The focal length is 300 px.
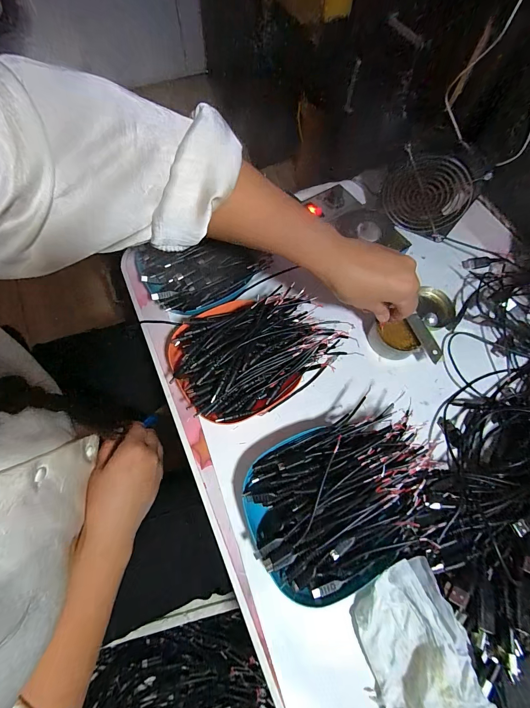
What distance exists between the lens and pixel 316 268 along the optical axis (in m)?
0.282

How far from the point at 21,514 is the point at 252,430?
0.207 meters

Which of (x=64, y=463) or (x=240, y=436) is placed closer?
(x=64, y=463)

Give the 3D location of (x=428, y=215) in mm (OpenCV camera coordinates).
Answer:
(240, -203, 443)

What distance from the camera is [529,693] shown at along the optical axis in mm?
494

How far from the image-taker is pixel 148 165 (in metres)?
0.221

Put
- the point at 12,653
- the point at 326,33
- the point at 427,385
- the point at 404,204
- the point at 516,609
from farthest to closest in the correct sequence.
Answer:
the point at 326,33 > the point at 404,204 > the point at 427,385 > the point at 516,609 > the point at 12,653

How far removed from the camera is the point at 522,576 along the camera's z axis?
266mm

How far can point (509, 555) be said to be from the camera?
274 mm

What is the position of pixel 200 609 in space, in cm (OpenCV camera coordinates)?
(-9.8, 38.8, 45.9)

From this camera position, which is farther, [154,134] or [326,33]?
[326,33]

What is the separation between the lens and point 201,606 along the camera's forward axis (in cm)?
46.1

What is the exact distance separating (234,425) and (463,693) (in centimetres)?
28.2

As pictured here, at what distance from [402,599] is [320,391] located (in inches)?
8.06

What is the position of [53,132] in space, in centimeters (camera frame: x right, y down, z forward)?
(-13.7, -14.3, 19.6)

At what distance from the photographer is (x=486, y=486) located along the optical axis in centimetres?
29.2

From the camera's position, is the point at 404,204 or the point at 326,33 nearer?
the point at 404,204

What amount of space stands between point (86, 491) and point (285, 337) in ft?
0.850

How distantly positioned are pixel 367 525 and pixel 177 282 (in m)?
0.333

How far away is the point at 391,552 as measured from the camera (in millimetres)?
277

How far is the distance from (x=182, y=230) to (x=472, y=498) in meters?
0.361

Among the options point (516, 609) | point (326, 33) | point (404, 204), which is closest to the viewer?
point (516, 609)

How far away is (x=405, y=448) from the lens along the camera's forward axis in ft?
0.970
